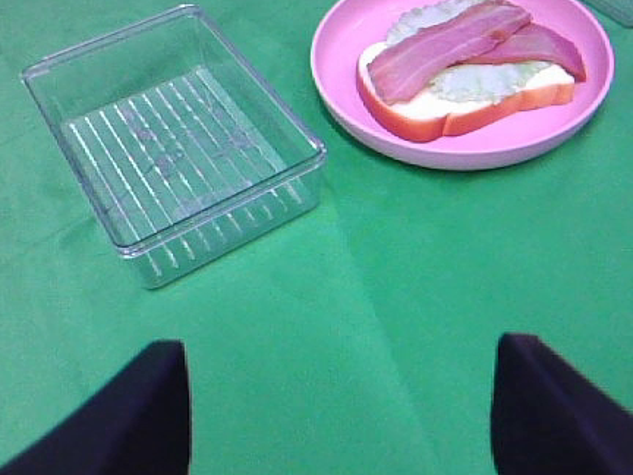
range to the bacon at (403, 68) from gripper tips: 0.406 m
